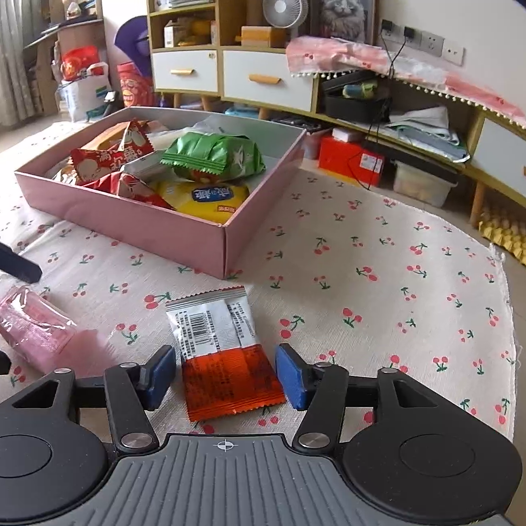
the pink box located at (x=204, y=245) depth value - 189 millimeters
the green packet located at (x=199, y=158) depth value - 219 millimeters
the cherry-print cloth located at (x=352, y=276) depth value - 203 millimeters
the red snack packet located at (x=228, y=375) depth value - 132 millimeters
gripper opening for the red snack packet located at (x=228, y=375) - 37 millimeters
